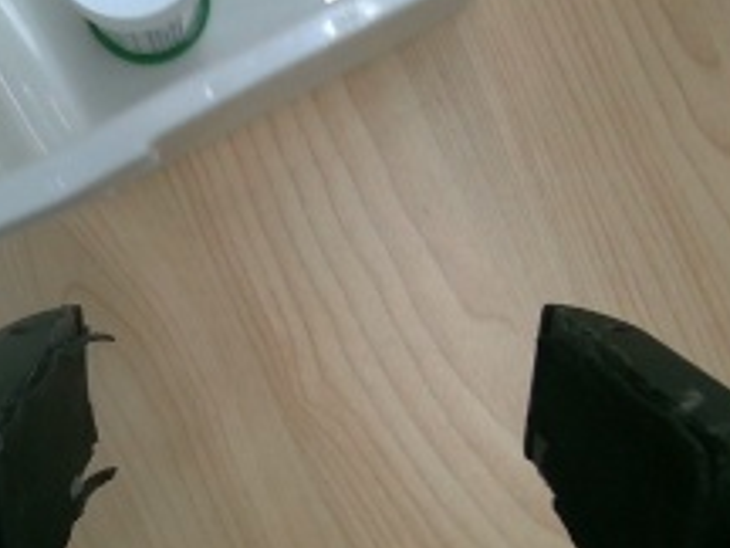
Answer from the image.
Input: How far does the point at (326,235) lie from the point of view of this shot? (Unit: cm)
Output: 25cm.
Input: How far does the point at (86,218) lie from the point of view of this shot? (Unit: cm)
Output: 23cm.
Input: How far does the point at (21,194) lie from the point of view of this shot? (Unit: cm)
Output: 11cm.
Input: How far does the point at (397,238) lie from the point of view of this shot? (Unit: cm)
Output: 25cm.
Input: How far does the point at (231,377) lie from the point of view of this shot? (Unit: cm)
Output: 24cm.
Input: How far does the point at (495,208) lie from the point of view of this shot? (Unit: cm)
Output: 26cm.
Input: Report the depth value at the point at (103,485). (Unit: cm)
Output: 24cm.
